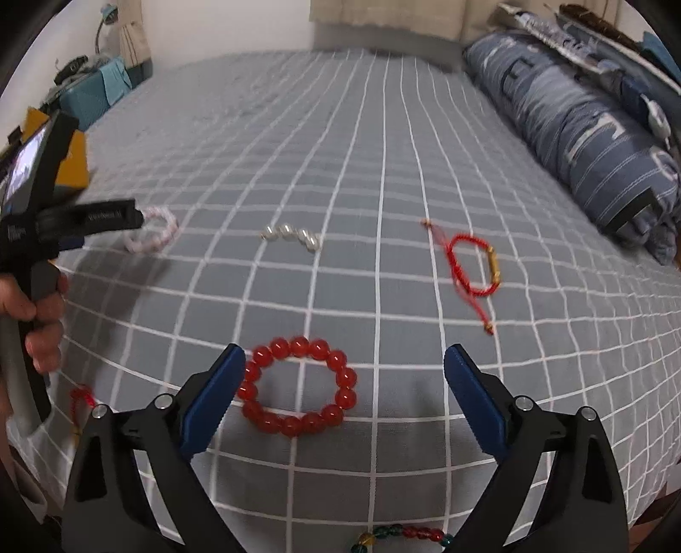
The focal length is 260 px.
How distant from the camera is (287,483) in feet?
0.390

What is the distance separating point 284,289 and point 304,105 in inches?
18.72

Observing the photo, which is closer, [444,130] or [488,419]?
[488,419]

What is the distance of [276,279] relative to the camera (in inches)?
7.93

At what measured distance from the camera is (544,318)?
0.633ft

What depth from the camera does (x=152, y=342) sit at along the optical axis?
0.158m

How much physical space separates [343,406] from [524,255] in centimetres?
23.4

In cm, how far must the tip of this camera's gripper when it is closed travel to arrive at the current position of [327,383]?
4.7

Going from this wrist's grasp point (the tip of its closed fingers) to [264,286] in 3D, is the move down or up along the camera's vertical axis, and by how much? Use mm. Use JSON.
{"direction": "up", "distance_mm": 29}

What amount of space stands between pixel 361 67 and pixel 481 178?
0.635 m

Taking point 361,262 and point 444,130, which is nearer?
point 361,262

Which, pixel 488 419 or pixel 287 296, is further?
pixel 287 296

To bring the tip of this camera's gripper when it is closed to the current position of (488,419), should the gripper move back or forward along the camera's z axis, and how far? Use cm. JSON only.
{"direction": "back", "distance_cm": 6.1}

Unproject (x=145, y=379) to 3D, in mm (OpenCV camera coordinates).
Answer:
(-151, 77, 141)

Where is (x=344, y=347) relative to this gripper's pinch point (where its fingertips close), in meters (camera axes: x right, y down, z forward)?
(-0.003, 0.012, 0.046)

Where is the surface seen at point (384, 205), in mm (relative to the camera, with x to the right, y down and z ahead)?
(39, -76, 267)

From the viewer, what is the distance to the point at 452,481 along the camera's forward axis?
0.122m

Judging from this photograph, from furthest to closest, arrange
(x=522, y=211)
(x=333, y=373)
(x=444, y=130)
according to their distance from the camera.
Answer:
(x=444, y=130) > (x=522, y=211) > (x=333, y=373)

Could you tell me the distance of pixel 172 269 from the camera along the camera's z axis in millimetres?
197

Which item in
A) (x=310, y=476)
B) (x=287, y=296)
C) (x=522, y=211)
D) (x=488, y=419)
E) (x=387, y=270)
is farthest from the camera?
(x=522, y=211)

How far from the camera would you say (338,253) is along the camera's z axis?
0.221 meters

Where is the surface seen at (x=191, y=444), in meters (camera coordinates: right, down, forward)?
(-0.046, 0.049, 0.055)

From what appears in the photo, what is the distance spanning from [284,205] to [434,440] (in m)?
0.246

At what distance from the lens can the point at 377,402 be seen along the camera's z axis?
0.155 metres

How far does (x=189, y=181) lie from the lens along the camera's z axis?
283 millimetres

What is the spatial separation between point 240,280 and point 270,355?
0.228ft

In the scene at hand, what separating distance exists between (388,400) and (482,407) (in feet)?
0.299
